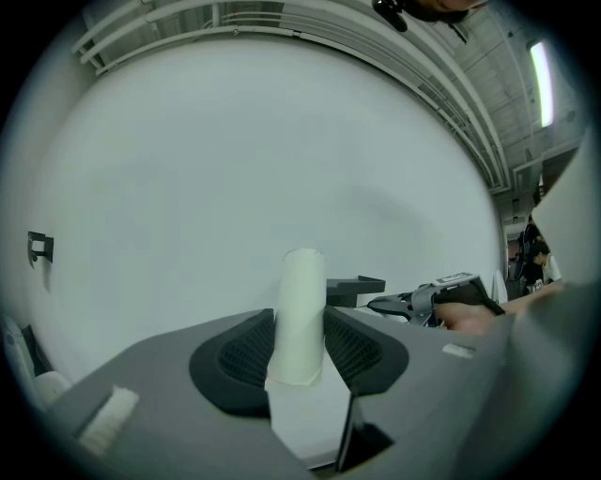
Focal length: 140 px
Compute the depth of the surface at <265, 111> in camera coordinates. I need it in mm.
Estimated at 311 mm.

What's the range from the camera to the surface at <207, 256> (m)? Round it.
The camera is 0.25 m from the surface at <207, 256>.

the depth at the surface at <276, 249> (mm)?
I'd say 280 mm.

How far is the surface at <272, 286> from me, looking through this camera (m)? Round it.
Around 0.27 m.

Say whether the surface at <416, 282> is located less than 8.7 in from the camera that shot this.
no

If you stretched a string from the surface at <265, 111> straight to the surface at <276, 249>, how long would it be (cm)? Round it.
Approximately 39 cm.

